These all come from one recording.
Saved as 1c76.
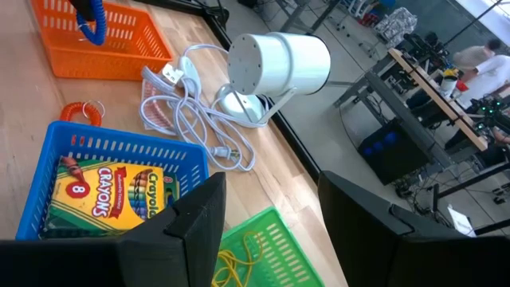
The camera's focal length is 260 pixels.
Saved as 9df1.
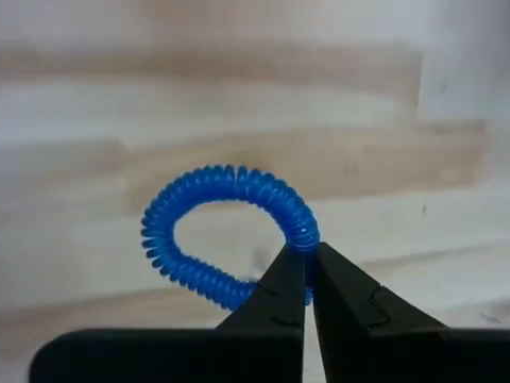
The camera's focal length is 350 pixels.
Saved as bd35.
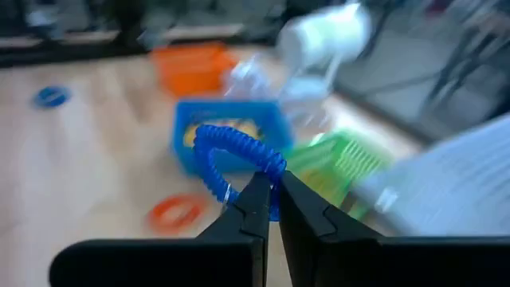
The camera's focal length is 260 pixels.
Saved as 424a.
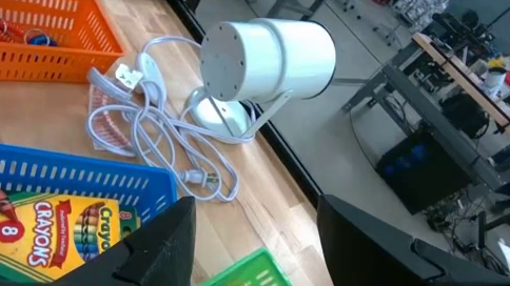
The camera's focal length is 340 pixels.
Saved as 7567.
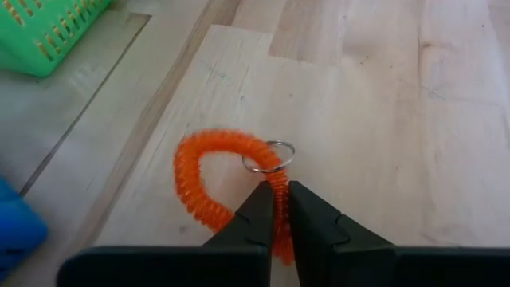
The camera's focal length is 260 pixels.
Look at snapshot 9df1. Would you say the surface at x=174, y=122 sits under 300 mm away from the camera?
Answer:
yes
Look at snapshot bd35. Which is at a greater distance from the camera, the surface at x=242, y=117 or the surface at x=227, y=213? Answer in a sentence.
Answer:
Of the two, the surface at x=242, y=117 and the surface at x=227, y=213, the farther is the surface at x=242, y=117.
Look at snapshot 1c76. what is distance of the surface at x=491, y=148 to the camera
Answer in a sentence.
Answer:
From the look of it, the surface at x=491, y=148 is 2661 mm from the camera.
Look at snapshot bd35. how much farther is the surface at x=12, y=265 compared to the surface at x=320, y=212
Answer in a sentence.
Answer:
The range offset of the surface at x=12, y=265 beyond the surface at x=320, y=212 is 164 mm.
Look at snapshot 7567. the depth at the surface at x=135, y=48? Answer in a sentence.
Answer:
In camera coordinates, the surface at x=135, y=48 has a depth of 162 mm.
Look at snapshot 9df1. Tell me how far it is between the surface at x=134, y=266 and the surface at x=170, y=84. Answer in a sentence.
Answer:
Going straight from the surface at x=134, y=266 to the surface at x=170, y=84 covers 103 mm.
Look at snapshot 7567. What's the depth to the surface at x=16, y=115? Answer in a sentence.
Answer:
From the look of it, the surface at x=16, y=115 is 138 mm from the camera.
